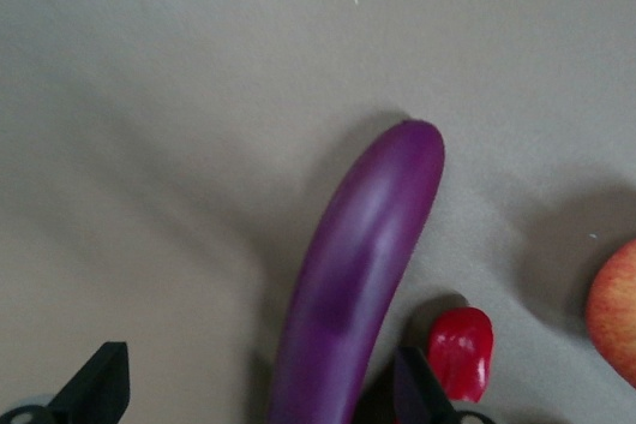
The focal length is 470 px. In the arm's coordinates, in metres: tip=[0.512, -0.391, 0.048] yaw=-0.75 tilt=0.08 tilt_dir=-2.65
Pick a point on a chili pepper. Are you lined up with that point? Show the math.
Chili pepper: at (459, 352)
Going straight down, the gripper lands at: (272, 311)
Gap right in the picture ≈ 0.080 m
Gap up in the picture ≈ -0.009 m
Picture right, in the arm's axes = (cos(yaw), sin(yaw)) = (cos(-0.75), sin(-0.75)) = (0.732, -0.682)
Picture up, in the arm's axes = (-sin(yaw), cos(yaw)) = (0.682, 0.732)
Move = gap right × picture right + gap up × picture up = 0.080 × (0.732, -0.682) + (-0.009) × (0.682, 0.732) = (0.052, -0.061) m
Target = tip + move = (0.512, -0.391) + (0.052, -0.061) = (0.564, -0.452) m
Distance to move = √(0.052² + (-0.061)²) = 0.080 m
Lined up (within 0.02 m)? 0.080 ≥ 0.02, so no
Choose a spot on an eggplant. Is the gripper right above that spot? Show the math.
Eggplant: at (353, 300)
Going straight down, the gripper lands at: (272, 311)
Gap right in the picture ≈ 0.034 m
Gap up in the picture ≈ 0.019 m
Picture right, in the arm's axes = (cos(yaw), sin(yaw)) = (cos(-0.75), sin(-0.75)) = (0.732, -0.682)
Picture up, in the arm's axes = (-sin(yaw), cos(yaw)) = (0.682, 0.732)
Move = gap right × picture right + gap up × picture up = 0.034 × (0.732, -0.682) + 0.019 × (0.682, 0.732) = (0.038, -0.009) m
Target = tip + move = (0.512, -0.391) + (0.038, -0.009) = (0.550, -0.400) m
Distance to move = √(0.038² + (-0.009)²) = 0.039 m
Lined up (within 0.02 m)? 0.039 ≥ 0.02, so no
